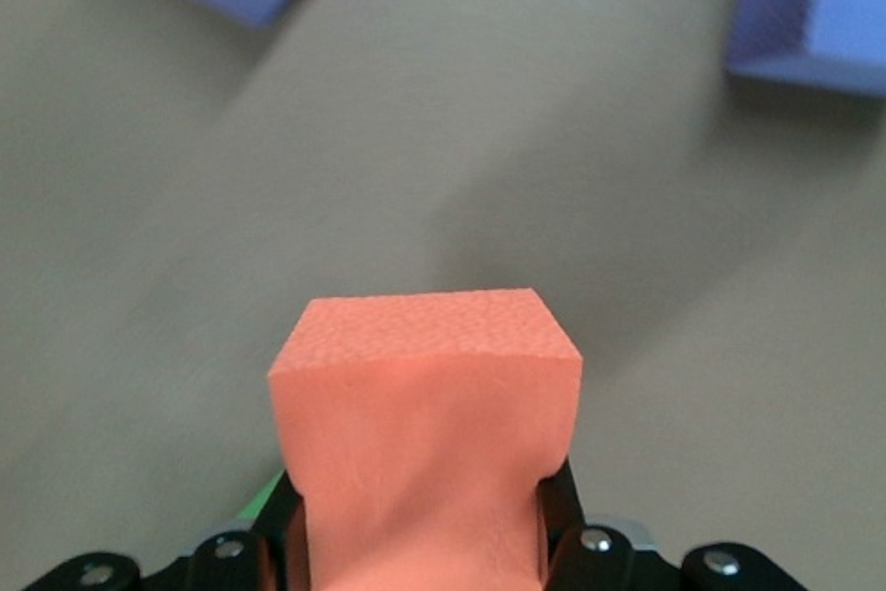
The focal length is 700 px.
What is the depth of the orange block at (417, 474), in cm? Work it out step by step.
Actual size ≈ 5.3 cm
Opposite edges: (292, 481), (556, 467)
Size in pixels = √((556 − 292)² + (481 − 467)²) = 264 px
Distance = focal length × actual size ÷ size in pixels = 700 × 5.3 ÷ 264 = 14.1 cm
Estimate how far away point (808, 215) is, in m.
0.24
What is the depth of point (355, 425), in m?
0.13
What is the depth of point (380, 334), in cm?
14.8
